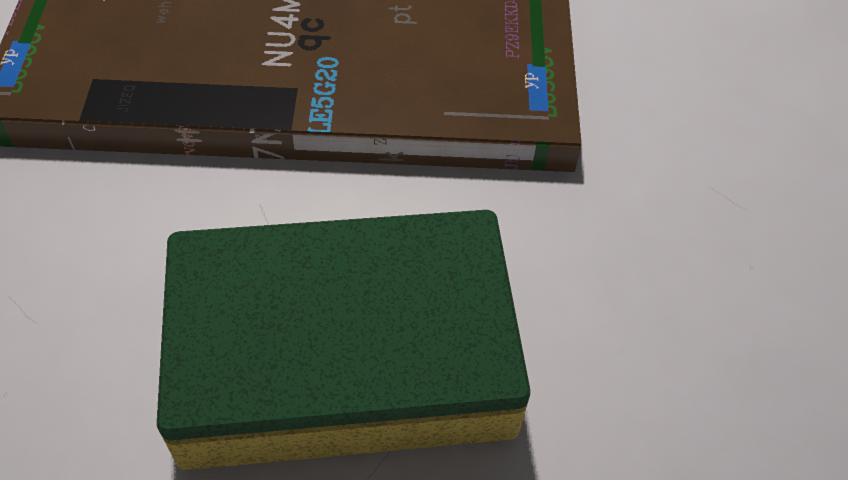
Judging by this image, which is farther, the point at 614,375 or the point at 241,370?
the point at 614,375

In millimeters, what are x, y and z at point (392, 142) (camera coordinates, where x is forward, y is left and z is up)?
(301, 10, 32)

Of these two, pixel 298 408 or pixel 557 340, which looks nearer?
pixel 298 408

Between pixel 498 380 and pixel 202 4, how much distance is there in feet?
0.609

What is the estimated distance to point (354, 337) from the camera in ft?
0.789

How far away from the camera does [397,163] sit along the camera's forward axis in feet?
1.016

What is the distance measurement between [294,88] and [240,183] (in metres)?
0.038

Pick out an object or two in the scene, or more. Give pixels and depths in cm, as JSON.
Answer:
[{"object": "sponge", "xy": [338, 339], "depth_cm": 24.0}]

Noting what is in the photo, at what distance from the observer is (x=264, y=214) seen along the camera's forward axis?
29.6 cm

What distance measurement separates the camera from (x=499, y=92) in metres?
0.312

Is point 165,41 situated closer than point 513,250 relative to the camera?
No

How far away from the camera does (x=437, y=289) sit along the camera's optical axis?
0.819ft

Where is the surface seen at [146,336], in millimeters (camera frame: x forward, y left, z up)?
(270, 82, -29)

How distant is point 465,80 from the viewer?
0.314 meters

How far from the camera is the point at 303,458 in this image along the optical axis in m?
0.247

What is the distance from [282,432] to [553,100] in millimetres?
148

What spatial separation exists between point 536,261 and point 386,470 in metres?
0.083

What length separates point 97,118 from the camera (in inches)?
11.78
